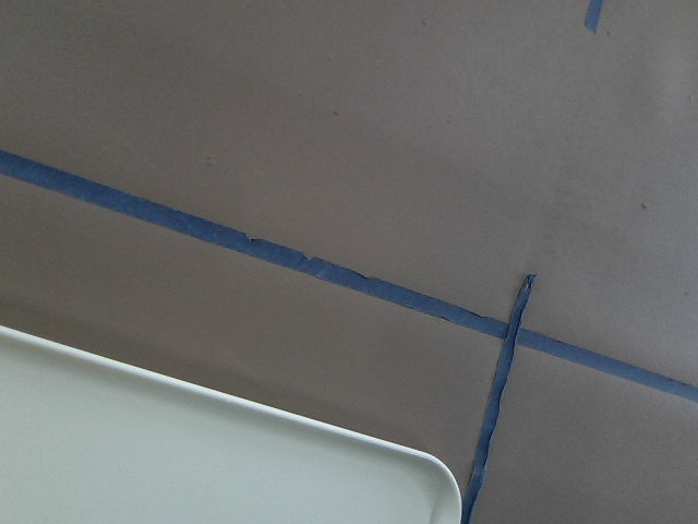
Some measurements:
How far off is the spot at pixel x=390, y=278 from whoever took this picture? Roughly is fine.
279mm
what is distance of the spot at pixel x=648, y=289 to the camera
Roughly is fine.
343mm
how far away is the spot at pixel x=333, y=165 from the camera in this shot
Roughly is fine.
269mm
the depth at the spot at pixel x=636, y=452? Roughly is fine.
337mm
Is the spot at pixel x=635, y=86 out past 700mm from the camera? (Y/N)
N
